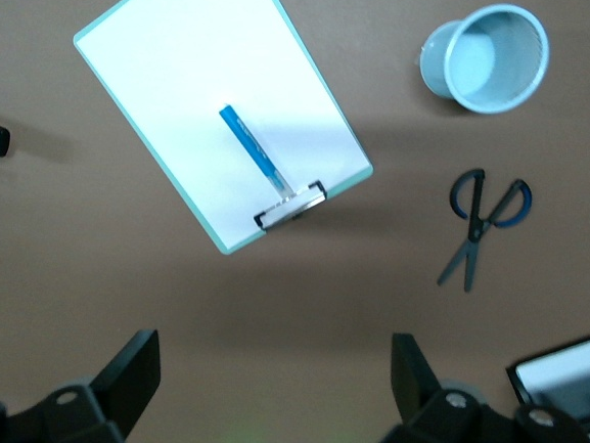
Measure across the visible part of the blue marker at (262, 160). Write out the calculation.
Actual size ≈ 13.0 cm
Edges: (224, 108), (289, 197)
Size in pixels = sqrt((289 - 224)^2 + (197 - 108)^2) = 110 px
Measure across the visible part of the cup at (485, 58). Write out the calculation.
Actual size ≈ 9.1 cm
Edges: (467, 16), (507, 109)
Size in pixels = sqrt((507 - 467)^2 + (109 - 16)^2) = 101 px
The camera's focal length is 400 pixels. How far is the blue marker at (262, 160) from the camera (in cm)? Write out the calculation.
Depth = focal length * actual size / size in pixels = 400 * 13.0 / 110 = 47.3 cm
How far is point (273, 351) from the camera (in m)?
0.56
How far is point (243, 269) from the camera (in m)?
0.52
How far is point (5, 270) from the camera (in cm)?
53.6
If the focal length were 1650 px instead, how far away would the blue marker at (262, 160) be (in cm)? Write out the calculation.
Depth = focal length * actual size / size in pixels = 1650 * 13.0 / 110 = 195.0 cm
